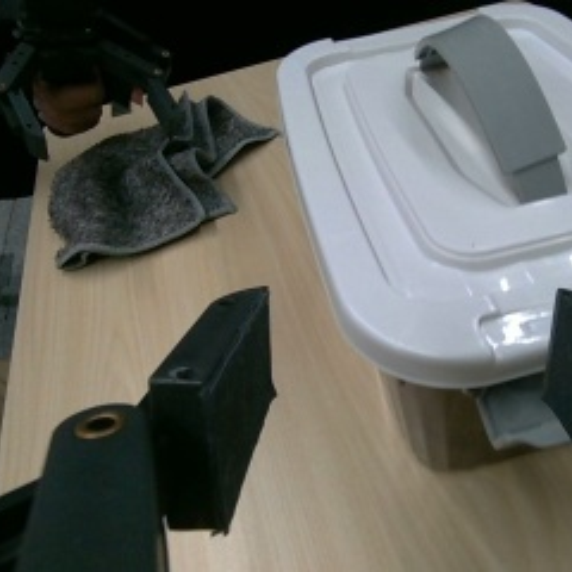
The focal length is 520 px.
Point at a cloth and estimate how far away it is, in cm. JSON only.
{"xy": [137, 194], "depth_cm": 41.1}
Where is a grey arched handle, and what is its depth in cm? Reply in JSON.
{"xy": [473, 46], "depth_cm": 19.2}
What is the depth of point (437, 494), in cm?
25.1
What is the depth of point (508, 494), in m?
0.247
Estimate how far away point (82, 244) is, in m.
0.372
